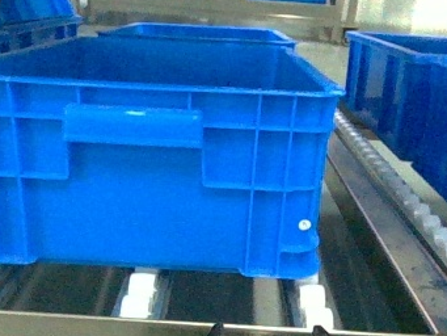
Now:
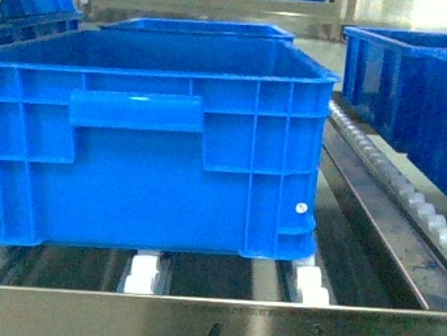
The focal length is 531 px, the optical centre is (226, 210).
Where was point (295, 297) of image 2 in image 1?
[298, 318]
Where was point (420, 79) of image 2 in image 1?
[424, 86]
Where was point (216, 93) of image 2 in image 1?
[216, 108]
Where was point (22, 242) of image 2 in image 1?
[16, 260]
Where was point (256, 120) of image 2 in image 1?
[257, 135]
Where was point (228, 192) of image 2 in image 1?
[229, 208]
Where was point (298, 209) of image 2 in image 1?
[301, 226]
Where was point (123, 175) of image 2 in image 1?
[120, 191]
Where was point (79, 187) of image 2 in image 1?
[74, 203]
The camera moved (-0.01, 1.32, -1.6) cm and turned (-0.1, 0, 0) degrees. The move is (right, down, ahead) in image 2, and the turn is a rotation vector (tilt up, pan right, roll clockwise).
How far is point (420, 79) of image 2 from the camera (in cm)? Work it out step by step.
Same point in image 1: (424, 86)
Lens distortion: small
With the camera's turn undone = (424, 86) rotated by (0.1, 0, 0) degrees = (424, 85)
Disparity in y = 85 - 79 = 6 px, too small to triangulate
Depth ≈ 80.4 cm
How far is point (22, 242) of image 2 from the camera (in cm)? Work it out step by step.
Same point in image 1: (16, 260)
Lens distortion: small
With the camera's turn undone = (16, 260) rotated by (0.1, 0, 0) degrees = (16, 259)
Disparity in y = 259 - 242 = 17 px
Pixels from centre = 259 - 210 = 49 px
Depth = (focal length · move down - pixels from centre · move ahead) / disparity = (531 · 1.32 - 49 · (-1.6)) / 17 = (700.92 - (-78.4)) / 17 = 779.32 / 17 = 45.8 cm
